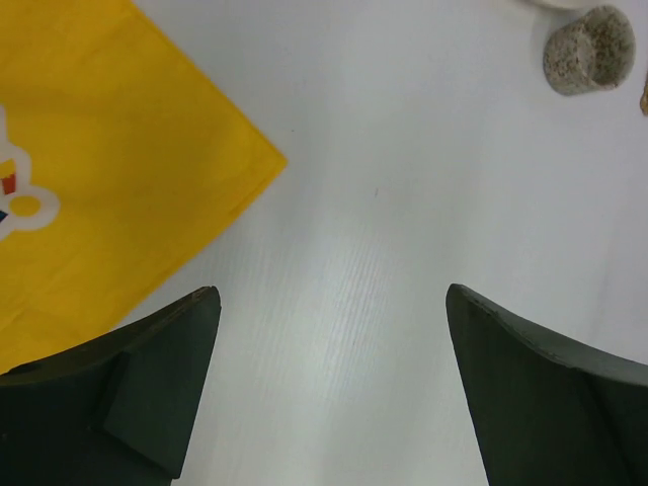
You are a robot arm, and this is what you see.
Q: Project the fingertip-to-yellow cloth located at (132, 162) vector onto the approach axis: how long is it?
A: 136 millimeters
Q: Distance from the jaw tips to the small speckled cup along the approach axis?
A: 305 millimeters
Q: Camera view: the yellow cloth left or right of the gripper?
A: left
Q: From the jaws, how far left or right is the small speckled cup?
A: 248 millimeters right
